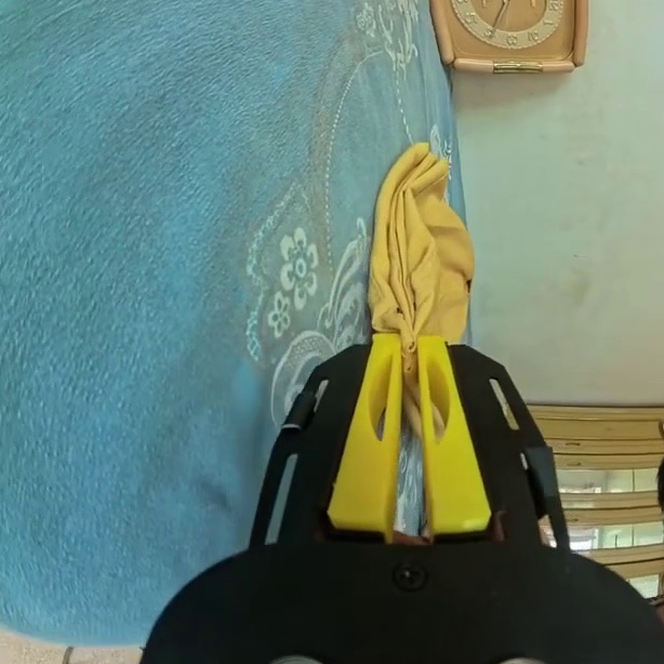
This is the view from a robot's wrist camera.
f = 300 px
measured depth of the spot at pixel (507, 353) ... 1.89 meters
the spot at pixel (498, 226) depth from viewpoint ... 1.26 meters
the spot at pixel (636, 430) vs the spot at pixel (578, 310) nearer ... The spot at pixel (578, 310)
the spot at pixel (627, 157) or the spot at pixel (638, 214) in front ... The spot at pixel (627, 157)
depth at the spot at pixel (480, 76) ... 0.80 meters
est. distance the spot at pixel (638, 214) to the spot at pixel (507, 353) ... 1.27 meters
